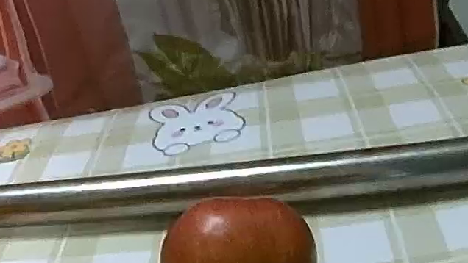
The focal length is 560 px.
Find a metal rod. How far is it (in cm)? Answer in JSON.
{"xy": [457, 162], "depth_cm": 28.0}
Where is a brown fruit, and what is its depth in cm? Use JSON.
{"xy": [236, 258], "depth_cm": 22.5}
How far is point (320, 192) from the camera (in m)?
0.30
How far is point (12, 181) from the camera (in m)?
0.42
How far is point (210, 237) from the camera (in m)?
0.23
